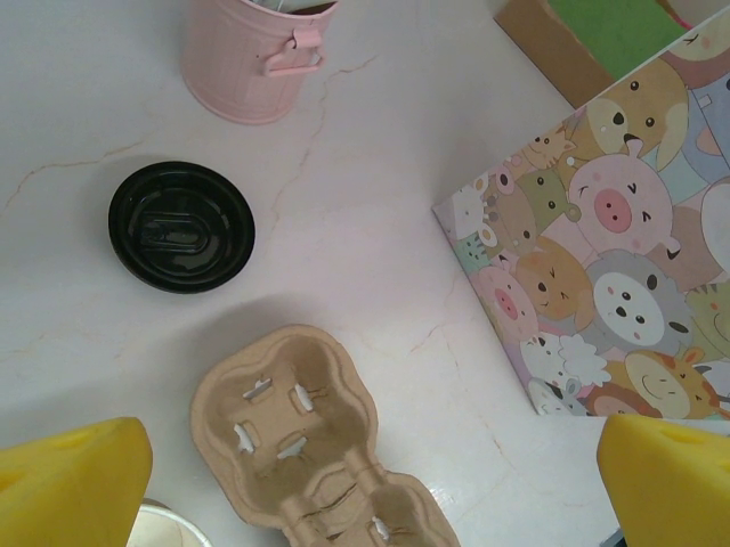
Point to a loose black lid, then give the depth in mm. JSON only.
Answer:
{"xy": [180, 226], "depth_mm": 303}

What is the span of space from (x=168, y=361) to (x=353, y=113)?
25.5 centimetres

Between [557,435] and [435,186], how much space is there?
251 millimetres

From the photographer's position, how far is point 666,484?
74 millimetres

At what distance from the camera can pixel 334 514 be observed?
0.855ft

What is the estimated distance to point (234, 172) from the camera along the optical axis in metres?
0.34

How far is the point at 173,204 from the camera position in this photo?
0.993 feet

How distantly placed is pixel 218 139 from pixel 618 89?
26.8 cm

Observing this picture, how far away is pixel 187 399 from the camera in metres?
0.29

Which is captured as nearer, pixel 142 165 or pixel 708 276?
pixel 708 276

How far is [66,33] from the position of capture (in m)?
0.31

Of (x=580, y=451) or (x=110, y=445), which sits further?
(x=580, y=451)

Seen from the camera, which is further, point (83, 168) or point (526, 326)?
point (526, 326)

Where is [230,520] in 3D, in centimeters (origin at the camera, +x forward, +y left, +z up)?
(27.8, 8.4, -15.5)

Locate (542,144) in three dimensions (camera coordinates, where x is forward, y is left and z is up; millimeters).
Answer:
(289, -114, 83)

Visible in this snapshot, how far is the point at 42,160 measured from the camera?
0.29 metres

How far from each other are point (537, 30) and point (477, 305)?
326mm

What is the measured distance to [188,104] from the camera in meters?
0.34
